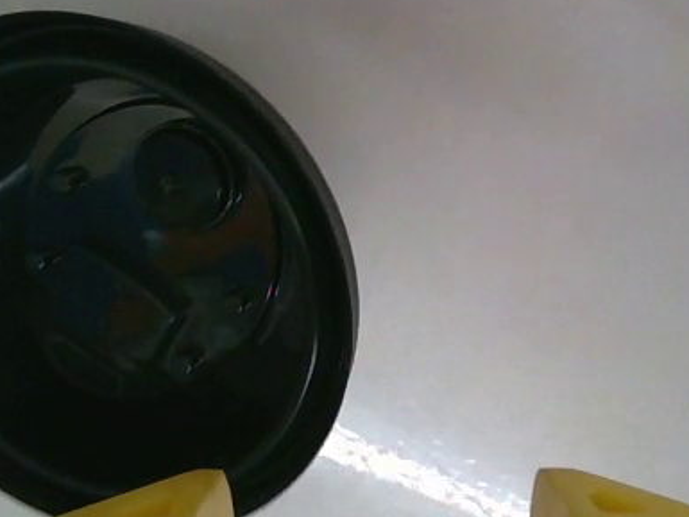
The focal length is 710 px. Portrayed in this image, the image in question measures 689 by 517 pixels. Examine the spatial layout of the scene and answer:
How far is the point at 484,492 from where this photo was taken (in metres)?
0.181

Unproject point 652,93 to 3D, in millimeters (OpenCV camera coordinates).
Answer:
(69, -37, 153)

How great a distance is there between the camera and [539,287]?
165 mm

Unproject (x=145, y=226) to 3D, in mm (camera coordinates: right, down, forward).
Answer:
(-36, -6, 131)

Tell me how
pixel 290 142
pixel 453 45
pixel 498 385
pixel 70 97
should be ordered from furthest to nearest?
pixel 498 385
pixel 453 45
pixel 70 97
pixel 290 142

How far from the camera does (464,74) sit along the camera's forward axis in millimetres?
150

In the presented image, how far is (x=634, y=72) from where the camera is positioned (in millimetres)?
152

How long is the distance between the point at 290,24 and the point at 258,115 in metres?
0.050

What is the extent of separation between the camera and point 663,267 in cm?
16.5

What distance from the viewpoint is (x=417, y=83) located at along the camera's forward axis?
5.92 inches

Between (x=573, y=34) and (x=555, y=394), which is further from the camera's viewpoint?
(x=555, y=394)

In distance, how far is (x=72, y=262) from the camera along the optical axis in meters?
0.136

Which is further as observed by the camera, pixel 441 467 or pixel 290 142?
pixel 441 467

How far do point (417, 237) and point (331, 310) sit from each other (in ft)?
0.181

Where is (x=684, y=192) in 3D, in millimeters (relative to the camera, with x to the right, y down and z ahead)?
(79, -15, 160)

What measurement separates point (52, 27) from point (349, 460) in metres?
0.118

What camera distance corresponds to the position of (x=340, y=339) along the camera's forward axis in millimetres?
111

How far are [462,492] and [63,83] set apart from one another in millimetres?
133

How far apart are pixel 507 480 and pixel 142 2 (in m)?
0.142

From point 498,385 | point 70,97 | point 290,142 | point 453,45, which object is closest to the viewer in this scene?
point 290,142

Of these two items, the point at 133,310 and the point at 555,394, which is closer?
the point at 133,310

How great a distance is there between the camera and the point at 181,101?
106 millimetres

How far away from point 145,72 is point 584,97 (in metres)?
0.095
